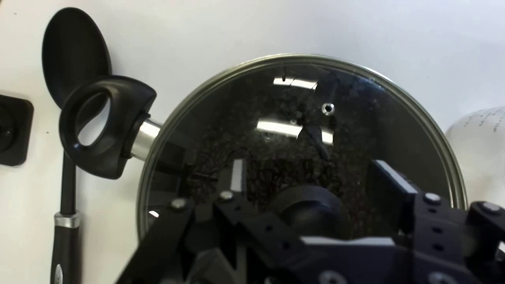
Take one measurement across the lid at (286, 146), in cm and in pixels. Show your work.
Actual span ≈ 21.8 cm
Edge pixels: (153, 146), (448, 146)
Span in pixels = 448 - 153 = 295 px
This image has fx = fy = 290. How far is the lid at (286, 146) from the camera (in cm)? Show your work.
Distance from the camera = focal length × actual span / span in pixels = 290 × 21.8 / 295 = 21.4 cm
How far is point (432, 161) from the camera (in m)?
0.212
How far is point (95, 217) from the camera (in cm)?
33.5
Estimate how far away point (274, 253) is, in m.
0.084
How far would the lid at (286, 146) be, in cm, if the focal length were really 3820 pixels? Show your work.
Distance from the camera = focal length × actual span / span in pixels = 3820 × 21.8 / 295 = 282.3 cm
